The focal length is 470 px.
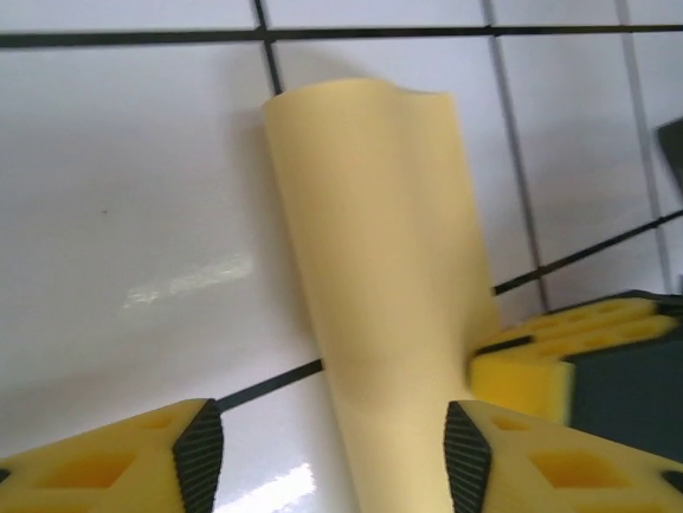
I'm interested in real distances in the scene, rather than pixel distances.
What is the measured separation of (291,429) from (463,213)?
9.7 centimetres

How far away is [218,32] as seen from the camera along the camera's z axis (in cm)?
13.0

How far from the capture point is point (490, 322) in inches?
7.13

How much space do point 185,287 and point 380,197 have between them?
6.1 cm

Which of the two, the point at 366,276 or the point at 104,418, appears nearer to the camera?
the point at 104,418

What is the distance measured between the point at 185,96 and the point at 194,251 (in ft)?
0.138

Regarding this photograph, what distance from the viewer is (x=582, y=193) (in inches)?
8.44

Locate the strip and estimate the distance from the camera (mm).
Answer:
[377,237], 139 mm

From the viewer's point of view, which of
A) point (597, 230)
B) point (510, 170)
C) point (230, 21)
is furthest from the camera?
point (597, 230)

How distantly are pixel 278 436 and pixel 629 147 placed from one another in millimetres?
218

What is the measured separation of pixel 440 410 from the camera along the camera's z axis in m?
0.158

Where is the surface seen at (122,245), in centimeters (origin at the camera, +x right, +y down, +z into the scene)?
(-5.5, -0.3, 11.6)

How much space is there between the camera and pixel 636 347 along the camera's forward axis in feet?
0.428

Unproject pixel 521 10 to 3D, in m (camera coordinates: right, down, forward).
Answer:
(0.076, -0.104, 0.196)

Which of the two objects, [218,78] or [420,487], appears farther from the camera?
[420,487]

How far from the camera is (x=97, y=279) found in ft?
0.371

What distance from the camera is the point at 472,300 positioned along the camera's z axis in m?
0.176

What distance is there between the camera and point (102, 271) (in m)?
0.113
